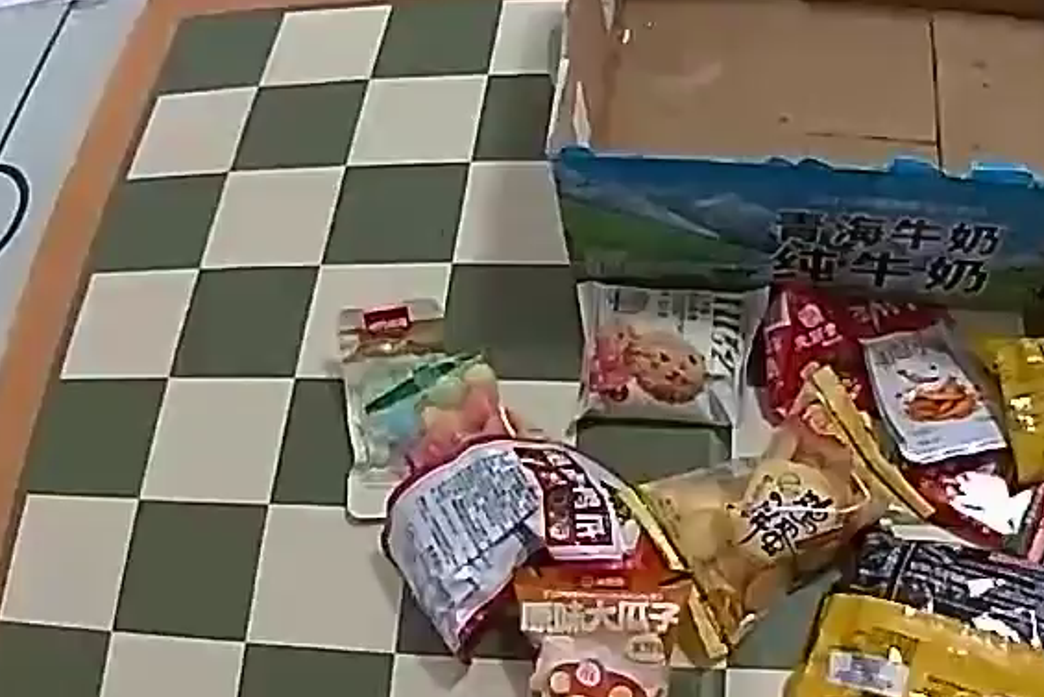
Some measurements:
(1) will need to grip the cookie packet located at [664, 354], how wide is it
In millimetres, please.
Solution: 85 mm
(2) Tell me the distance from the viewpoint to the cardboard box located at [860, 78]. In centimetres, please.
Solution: 68.9 cm
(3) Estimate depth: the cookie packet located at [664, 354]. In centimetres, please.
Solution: 58.9 cm
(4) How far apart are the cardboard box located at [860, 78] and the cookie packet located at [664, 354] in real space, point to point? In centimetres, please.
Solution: 25.0 cm
